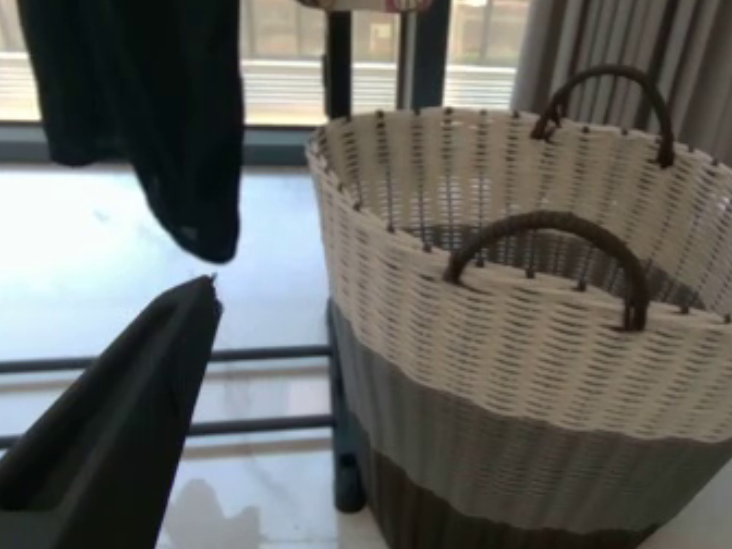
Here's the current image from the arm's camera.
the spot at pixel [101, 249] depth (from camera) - 1.724 metres
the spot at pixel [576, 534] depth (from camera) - 0.846 metres
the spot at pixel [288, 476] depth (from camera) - 1.196 metres
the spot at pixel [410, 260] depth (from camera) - 0.672 metres
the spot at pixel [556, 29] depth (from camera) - 1.865 metres
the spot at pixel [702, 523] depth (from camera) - 1.146 metres
